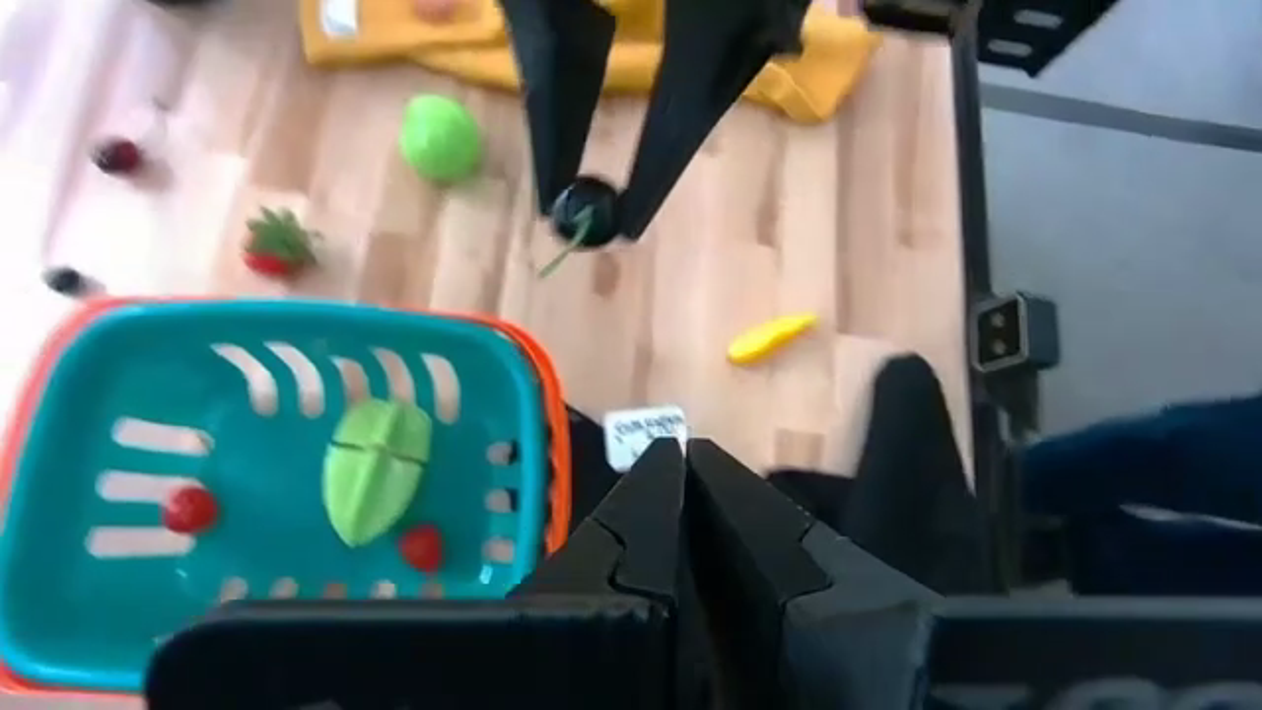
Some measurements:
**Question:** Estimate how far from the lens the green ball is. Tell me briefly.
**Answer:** 39.2 cm from the camera.

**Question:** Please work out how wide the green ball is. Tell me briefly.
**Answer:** 5.1 cm wide.

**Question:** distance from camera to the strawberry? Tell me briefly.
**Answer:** Looks like 37.2 cm.

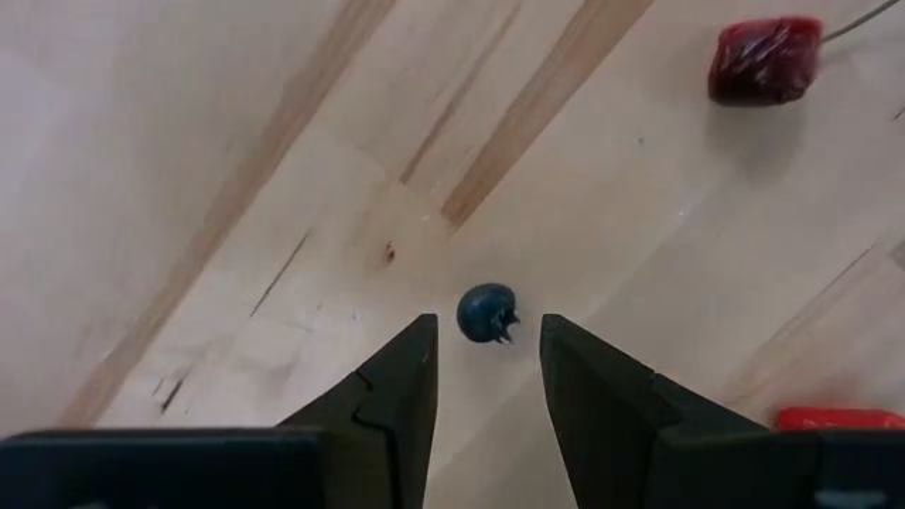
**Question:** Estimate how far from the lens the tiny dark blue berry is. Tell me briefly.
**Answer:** 11.2 cm from the camera.

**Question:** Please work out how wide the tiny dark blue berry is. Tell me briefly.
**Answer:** 1.5 cm wide.

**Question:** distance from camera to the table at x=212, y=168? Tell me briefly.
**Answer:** Looks like 10.7 cm.

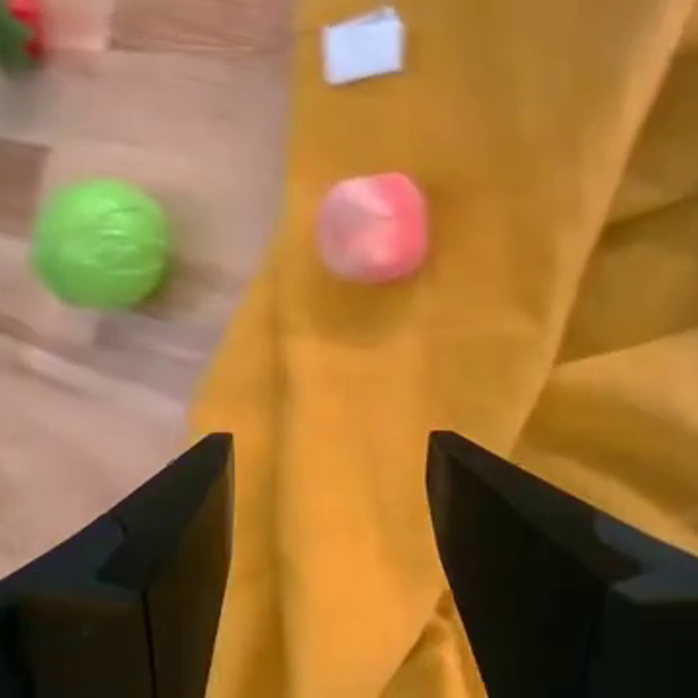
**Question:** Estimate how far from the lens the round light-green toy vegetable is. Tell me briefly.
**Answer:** 21.6 cm from the camera.

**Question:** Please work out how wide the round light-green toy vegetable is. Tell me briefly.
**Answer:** 5.0 cm wide.

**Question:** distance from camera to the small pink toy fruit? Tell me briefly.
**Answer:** Looks like 17.2 cm.

